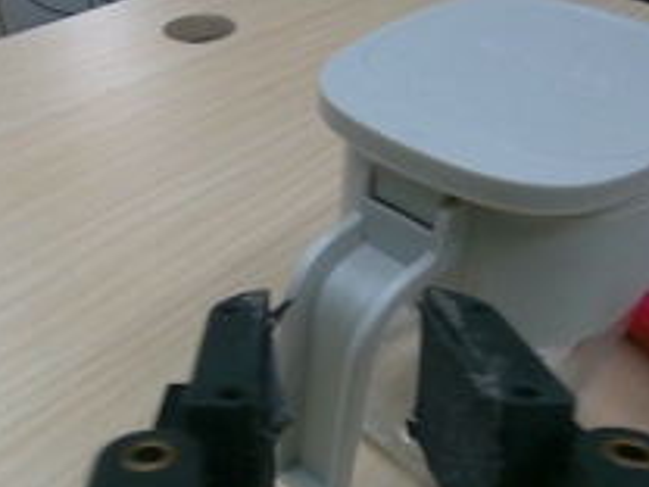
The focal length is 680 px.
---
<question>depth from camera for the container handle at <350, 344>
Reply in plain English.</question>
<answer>I'd say 13.3 cm.</answer>
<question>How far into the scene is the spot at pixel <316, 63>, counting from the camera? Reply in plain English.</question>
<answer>About 42.7 cm from the camera.</answer>
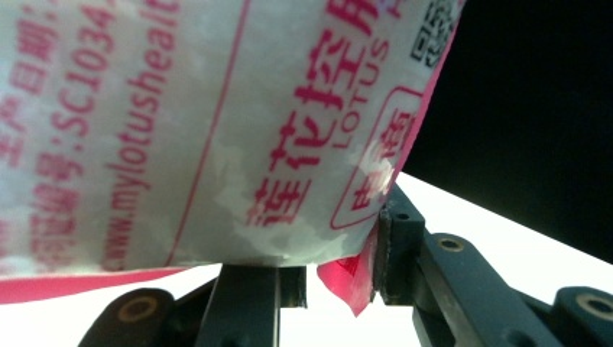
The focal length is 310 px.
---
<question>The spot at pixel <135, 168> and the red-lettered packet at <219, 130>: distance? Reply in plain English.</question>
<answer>roughly 1.3 cm</answer>
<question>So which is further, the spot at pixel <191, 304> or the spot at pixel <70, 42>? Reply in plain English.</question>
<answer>The spot at pixel <191, 304> is farther.</answer>
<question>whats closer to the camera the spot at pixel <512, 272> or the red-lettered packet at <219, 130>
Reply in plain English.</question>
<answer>That would be the red-lettered packet at <219, 130>.</answer>
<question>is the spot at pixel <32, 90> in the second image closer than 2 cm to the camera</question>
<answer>No</answer>
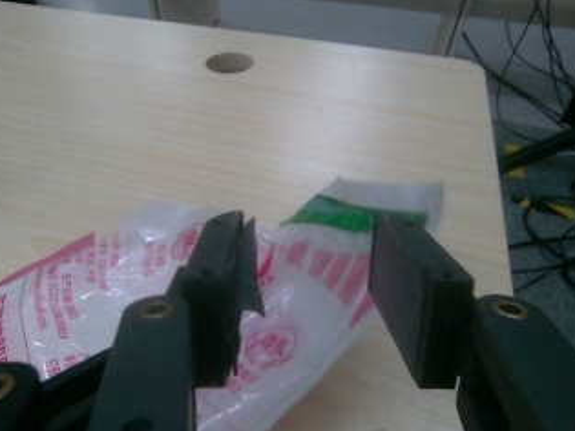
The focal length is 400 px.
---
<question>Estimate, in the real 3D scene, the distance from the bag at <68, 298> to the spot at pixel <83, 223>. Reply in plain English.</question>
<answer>About 11.1 cm, straight-line.</answer>
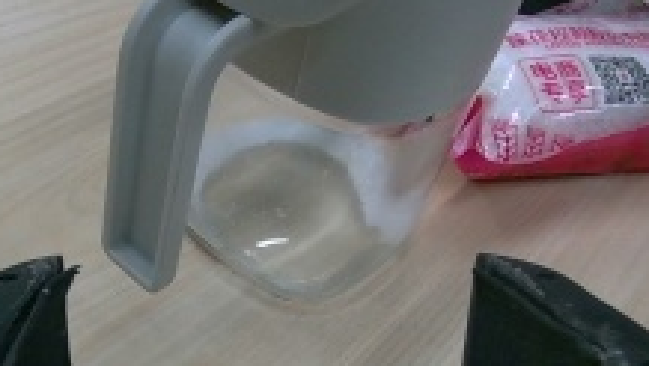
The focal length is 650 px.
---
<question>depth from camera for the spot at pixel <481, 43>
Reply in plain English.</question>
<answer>Depth: 15.6 cm.</answer>
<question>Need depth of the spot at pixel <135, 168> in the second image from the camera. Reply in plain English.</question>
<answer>The depth is 4.3 cm.</answer>
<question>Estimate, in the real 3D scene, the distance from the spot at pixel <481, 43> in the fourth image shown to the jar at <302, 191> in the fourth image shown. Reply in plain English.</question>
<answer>9.7 cm</answer>
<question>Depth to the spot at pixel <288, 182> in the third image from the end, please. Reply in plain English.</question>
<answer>Maybe 5.3 cm.</answer>
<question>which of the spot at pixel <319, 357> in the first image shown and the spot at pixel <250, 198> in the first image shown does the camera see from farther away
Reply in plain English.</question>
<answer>My answer is the spot at pixel <250, 198> in the first image shown.</answer>
